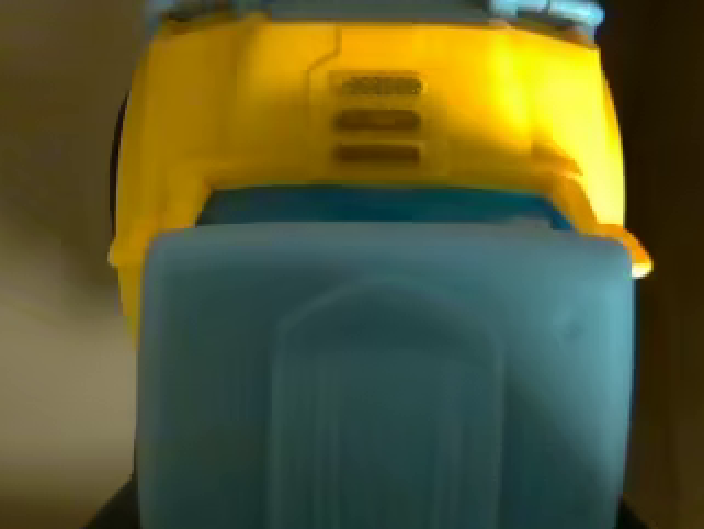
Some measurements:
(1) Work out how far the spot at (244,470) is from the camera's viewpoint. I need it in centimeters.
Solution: 6.6
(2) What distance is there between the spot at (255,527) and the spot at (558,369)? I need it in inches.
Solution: 1.3
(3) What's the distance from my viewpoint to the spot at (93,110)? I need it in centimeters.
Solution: 14.9
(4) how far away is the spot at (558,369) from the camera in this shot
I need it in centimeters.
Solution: 6.6
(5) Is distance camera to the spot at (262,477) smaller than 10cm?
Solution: Yes
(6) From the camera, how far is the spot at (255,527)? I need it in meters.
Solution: 0.067
